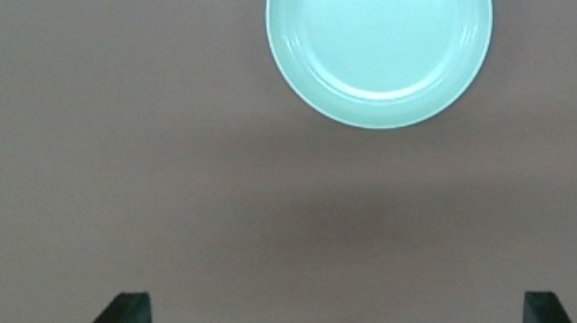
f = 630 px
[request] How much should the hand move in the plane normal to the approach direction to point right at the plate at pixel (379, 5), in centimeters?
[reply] Move 1.0 cm to the right and 8.3 cm up.
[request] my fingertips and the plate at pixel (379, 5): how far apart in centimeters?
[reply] 41.7 cm, roughly.
